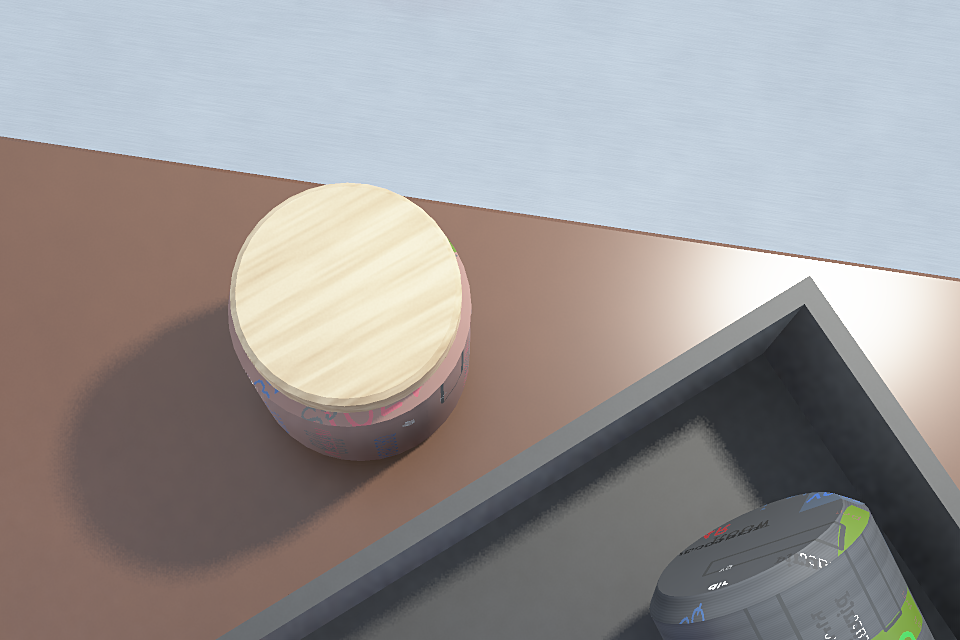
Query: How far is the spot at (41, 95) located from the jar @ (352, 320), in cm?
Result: around 99.6 cm
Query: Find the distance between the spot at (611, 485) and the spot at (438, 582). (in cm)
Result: around 7.2 cm
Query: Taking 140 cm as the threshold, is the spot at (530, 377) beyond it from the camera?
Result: no
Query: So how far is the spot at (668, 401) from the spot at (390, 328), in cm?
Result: around 11.2 cm
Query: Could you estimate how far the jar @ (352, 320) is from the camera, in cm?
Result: around 48.8 cm
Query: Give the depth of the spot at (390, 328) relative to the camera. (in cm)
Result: around 48.7 cm
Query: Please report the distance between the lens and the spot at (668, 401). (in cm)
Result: around 54.2 cm
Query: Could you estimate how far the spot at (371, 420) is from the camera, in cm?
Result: around 49.9 cm
